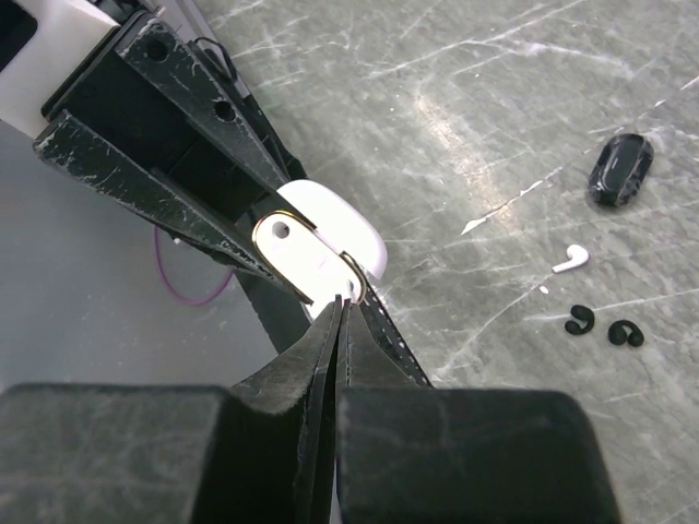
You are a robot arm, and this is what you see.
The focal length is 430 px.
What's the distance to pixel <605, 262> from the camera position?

Around 14.8 inches

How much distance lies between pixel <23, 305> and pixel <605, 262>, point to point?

Around 26.6 inches

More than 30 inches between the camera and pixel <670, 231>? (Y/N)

N

